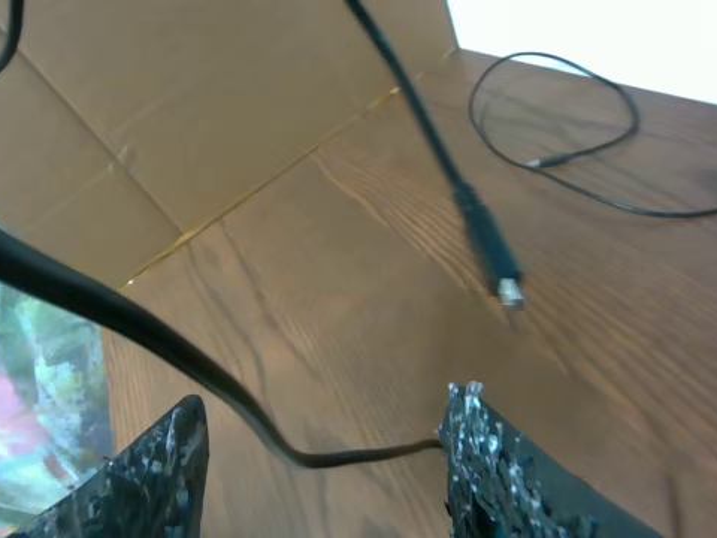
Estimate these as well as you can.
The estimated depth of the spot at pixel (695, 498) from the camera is 0.345m.
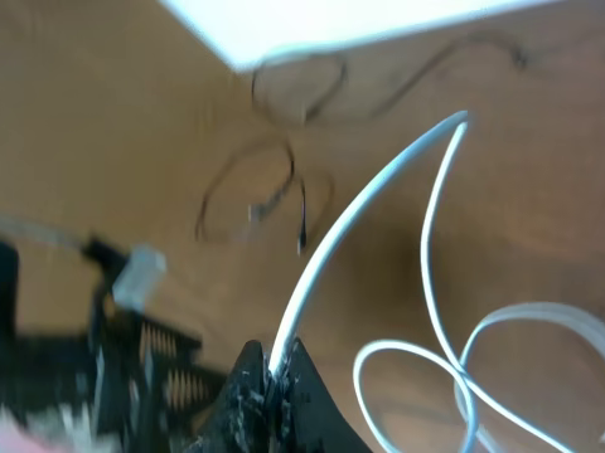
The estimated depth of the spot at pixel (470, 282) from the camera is 0.463m.
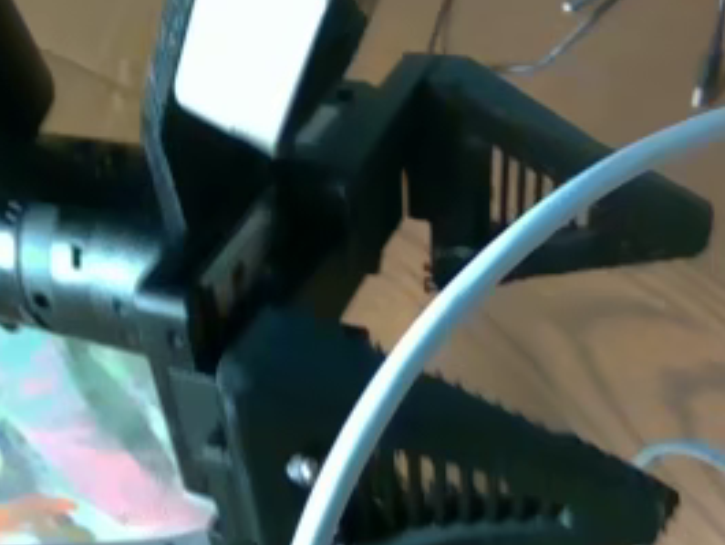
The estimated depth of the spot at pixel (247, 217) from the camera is 0.190m.
